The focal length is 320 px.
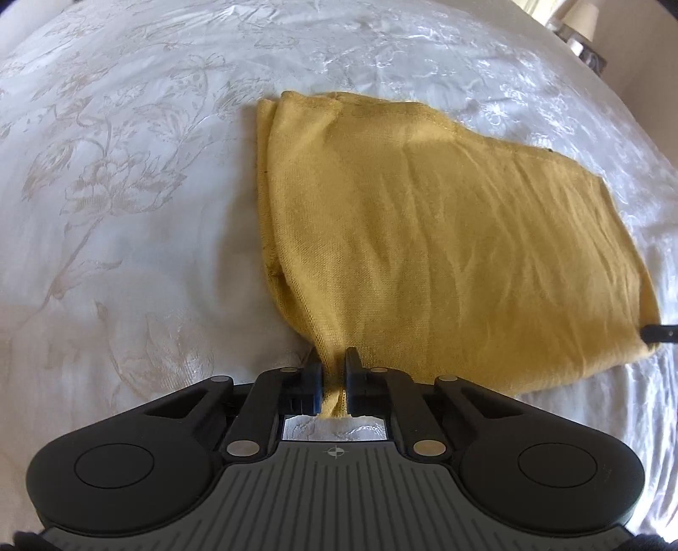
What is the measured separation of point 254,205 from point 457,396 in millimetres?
150

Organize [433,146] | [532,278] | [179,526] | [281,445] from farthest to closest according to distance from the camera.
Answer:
[433,146] → [532,278] → [281,445] → [179,526]

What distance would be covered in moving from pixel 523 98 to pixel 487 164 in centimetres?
24.0

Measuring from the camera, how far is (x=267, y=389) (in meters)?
0.086

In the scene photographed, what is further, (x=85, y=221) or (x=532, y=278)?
(x=532, y=278)

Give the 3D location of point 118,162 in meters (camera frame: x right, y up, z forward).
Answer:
(-0.150, 0.083, 0.170)

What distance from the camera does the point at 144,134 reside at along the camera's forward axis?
7.23 inches

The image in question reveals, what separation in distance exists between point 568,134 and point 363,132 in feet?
1.169

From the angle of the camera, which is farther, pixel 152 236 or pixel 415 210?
pixel 415 210

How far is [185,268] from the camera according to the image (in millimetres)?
155

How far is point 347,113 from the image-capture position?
0.225 meters

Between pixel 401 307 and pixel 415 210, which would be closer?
pixel 401 307

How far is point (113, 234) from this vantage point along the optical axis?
0.498 feet

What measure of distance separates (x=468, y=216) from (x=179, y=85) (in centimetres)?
26.3

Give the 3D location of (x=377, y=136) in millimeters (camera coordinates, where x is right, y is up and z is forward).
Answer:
(32, 108, 216)

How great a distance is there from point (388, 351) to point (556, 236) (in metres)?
0.185

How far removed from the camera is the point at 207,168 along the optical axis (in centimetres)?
18.4

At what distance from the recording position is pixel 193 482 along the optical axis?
1.89 inches

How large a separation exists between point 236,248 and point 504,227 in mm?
182

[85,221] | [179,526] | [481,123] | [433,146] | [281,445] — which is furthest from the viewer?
[481,123]

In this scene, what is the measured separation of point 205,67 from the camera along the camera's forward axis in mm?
231

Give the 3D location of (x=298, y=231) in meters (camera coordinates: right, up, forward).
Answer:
(-0.019, 0.027, 0.166)

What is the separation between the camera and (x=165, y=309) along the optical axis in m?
0.143
